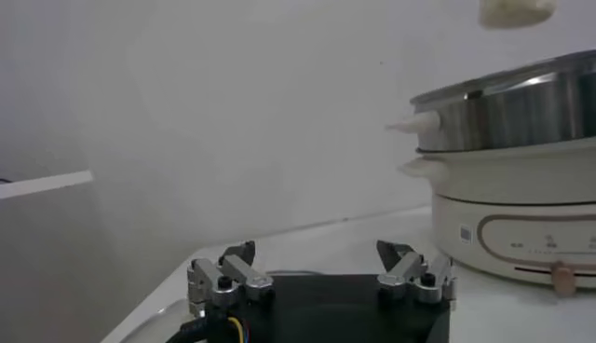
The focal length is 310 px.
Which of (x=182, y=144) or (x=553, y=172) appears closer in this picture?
(x=553, y=172)

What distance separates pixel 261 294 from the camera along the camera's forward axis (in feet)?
0.522

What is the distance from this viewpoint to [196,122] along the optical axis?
2.276ft

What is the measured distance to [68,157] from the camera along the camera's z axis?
2.341ft

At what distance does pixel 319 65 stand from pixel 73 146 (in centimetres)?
59.9

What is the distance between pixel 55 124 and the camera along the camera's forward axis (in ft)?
2.304

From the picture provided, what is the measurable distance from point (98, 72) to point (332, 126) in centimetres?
53.9

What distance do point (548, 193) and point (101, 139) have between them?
2.662 ft

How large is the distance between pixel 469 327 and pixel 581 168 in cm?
16.6

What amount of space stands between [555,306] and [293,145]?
0.522m

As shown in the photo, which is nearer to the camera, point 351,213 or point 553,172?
point 553,172

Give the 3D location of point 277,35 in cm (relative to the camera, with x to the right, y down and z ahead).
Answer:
(-4.4, -30.3, 66.0)

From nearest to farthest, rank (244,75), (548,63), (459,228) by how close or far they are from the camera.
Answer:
(548,63) → (459,228) → (244,75)

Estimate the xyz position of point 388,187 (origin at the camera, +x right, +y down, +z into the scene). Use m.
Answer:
(0.207, 0.025, 0.703)

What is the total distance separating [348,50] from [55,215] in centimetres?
79.0

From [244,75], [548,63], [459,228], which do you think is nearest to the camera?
[548,63]

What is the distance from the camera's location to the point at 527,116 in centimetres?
27.7

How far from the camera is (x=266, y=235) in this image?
730 mm

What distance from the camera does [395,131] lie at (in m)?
0.684

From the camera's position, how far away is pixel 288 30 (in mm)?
658

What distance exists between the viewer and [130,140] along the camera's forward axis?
0.703 metres

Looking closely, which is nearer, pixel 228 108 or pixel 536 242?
pixel 536 242

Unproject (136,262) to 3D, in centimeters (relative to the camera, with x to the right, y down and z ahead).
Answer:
(-39.8, 21.1, 75.2)
